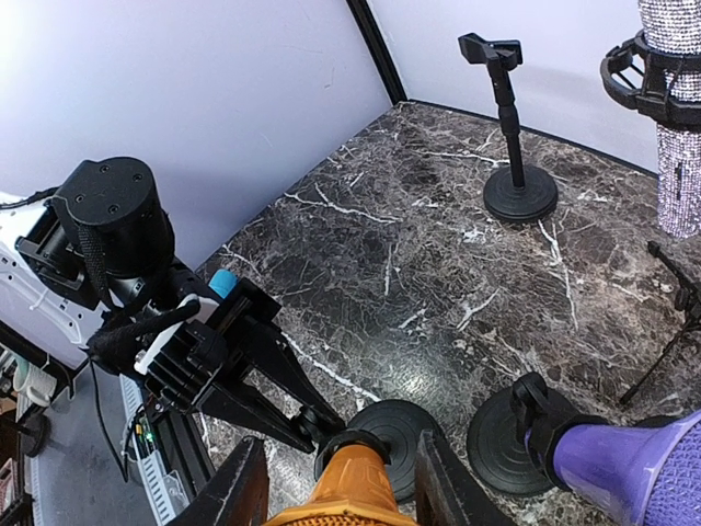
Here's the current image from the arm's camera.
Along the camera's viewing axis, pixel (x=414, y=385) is 38.9 cm out.
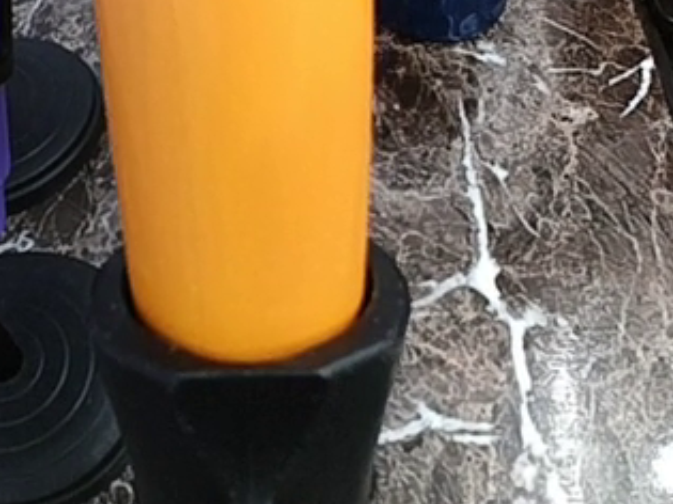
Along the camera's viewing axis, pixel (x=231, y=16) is 6.8 cm out.
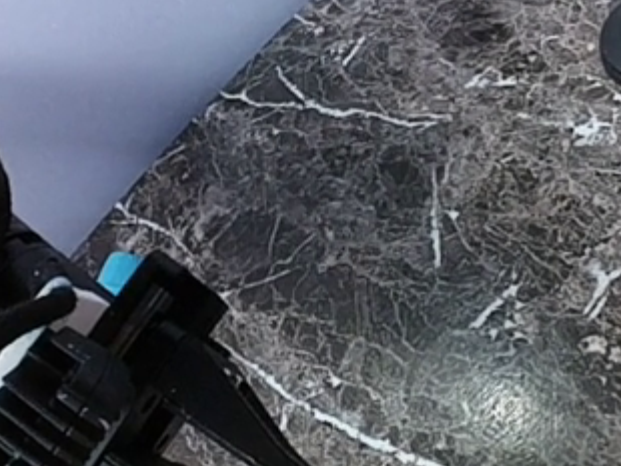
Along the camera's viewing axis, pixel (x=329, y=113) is 60.2 cm out.
